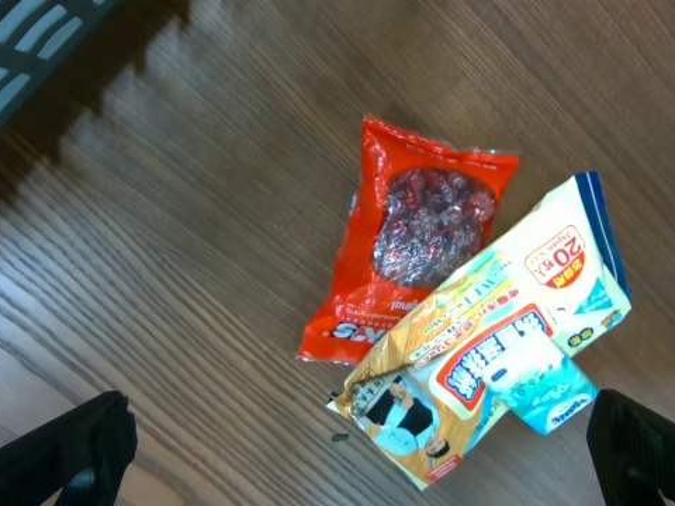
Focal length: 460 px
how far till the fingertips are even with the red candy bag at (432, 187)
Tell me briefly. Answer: 7.7in in the pointing direction.
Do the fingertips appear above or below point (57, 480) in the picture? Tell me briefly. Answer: The fingertips appear above point (57, 480) in the picture.
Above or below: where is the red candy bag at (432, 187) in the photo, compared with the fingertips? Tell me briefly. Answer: In the photo, the red candy bag at (432, 187) is above the fingertips.
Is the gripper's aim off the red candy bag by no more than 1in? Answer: No
